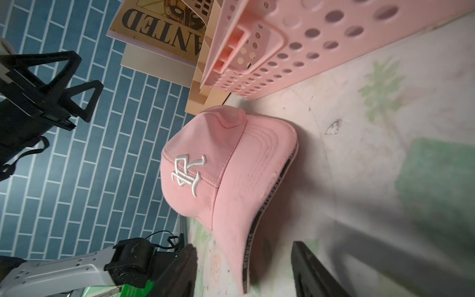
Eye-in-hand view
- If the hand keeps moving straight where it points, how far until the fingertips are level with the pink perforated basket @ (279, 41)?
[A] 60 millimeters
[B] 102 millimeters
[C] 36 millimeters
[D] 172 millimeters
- [A]
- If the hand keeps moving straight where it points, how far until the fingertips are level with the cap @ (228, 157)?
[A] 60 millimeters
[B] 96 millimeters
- [B]
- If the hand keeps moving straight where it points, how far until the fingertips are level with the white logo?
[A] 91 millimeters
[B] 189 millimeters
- [A]
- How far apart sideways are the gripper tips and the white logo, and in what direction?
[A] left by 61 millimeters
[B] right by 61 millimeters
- [A]
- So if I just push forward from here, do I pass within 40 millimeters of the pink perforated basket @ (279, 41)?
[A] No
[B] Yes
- [A]
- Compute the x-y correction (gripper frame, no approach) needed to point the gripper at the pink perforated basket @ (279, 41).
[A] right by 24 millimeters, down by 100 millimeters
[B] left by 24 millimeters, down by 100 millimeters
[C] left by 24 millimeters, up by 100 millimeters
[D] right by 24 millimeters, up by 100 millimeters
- [D]
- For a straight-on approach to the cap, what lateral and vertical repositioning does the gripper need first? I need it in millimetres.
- Left by 13 millimeters, up by 5 millimeters.
